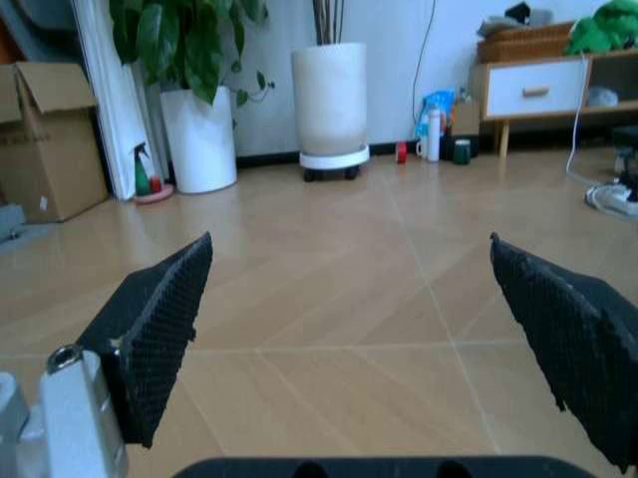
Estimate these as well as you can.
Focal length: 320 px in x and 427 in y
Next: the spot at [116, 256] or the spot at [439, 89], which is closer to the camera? the spot at [116, 256]
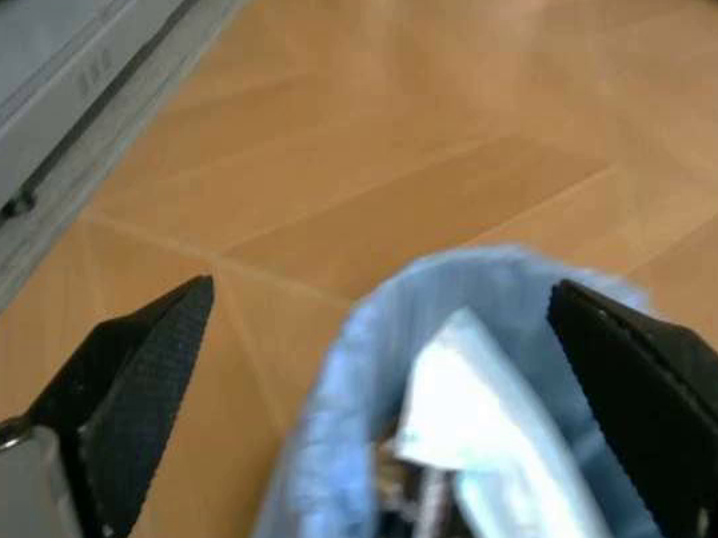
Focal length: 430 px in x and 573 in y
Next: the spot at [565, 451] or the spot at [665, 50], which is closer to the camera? the spot at [565, 451]
